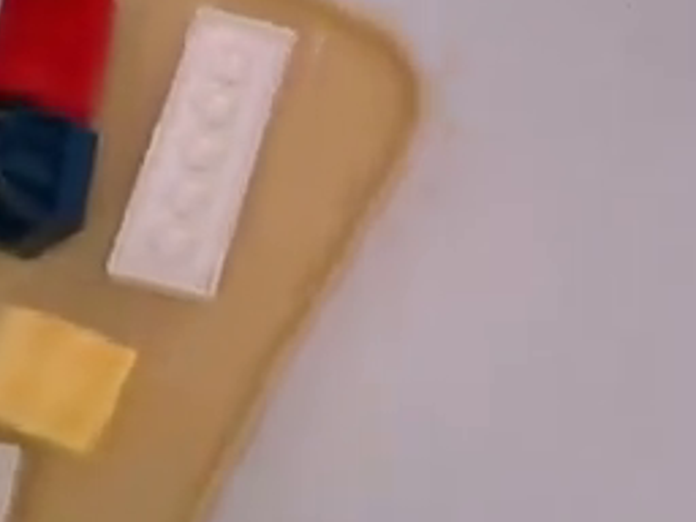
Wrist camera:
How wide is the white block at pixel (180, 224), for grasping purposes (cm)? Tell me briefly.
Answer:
About 3.2 cm.
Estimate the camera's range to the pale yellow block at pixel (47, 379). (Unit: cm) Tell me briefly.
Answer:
Roughly 28.8 cm.
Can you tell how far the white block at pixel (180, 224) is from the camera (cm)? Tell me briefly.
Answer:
That's 31.8 cm.
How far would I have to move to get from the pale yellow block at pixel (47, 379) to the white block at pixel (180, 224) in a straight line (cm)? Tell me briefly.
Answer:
That's roughly 6.3 cm.
